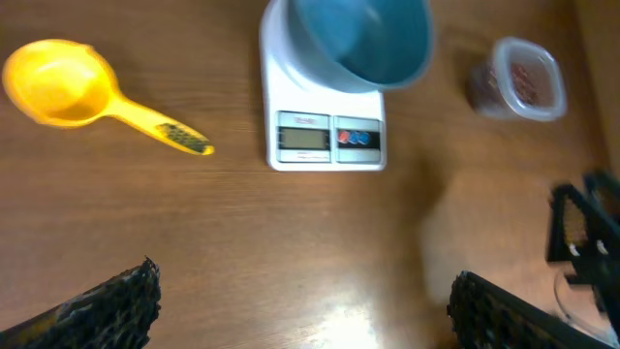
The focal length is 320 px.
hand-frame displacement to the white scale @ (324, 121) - 15 millimeters right / 31 millimeters down / 276 millimeters forward
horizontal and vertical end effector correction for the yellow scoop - 203 millimeters left / 32 millimeters up
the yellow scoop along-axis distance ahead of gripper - 190 millimeters
